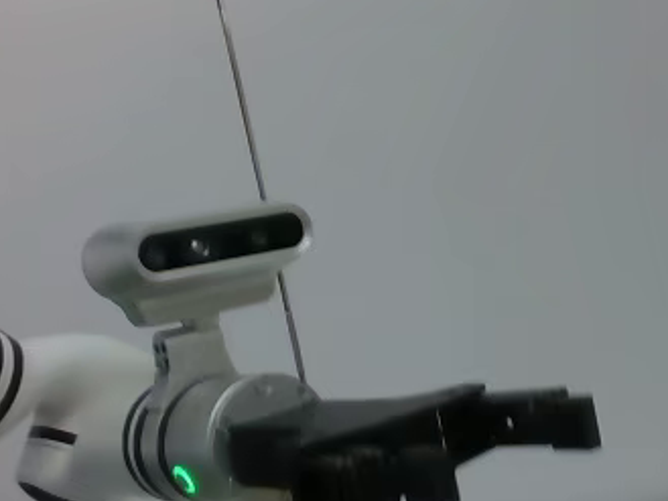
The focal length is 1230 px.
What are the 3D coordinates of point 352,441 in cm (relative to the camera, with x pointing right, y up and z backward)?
(0.7, -7.6, -48.7)

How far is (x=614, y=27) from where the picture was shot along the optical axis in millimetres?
954

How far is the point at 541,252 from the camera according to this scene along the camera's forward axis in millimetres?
942

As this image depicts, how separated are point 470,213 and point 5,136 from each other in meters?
0.337

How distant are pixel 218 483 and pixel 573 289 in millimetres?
483

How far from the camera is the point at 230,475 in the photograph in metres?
0.523

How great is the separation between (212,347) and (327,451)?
0.109 meters

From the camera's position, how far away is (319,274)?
2.997 ft

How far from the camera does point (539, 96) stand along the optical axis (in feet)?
3.098

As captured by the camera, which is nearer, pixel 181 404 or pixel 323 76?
pixel 181 404

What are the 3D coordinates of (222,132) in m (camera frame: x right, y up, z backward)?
(-0.080, 0.085, -0.904)

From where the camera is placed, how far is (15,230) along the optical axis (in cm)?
88.2

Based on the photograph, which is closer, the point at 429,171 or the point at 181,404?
the point at 181,404

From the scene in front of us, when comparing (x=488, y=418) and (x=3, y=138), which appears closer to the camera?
(x=488, y=418)

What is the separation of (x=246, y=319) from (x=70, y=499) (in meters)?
0.319

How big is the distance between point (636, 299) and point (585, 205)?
8.5 centimetres

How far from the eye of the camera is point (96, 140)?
2.924ft

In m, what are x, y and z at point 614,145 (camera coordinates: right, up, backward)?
(0.220, 0.083, -0.953)

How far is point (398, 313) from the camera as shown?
92.2 cm

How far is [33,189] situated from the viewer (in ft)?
2.902

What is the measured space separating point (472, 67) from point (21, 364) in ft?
1.537
